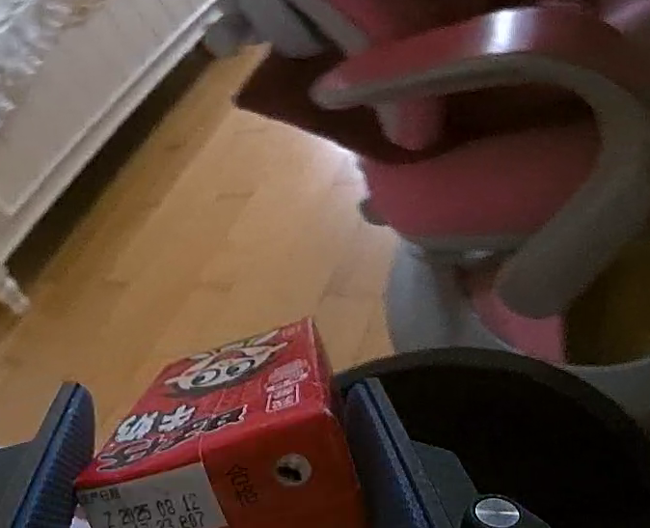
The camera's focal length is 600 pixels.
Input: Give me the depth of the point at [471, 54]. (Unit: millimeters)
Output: 321 mm
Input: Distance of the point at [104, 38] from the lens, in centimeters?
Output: 190.6 cm
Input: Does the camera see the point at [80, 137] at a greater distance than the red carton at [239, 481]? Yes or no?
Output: Yes
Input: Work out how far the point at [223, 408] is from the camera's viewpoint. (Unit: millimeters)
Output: 108 mm
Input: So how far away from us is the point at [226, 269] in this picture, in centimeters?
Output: 131.7 cm
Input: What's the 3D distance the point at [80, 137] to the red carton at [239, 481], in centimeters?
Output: 197.7 cm
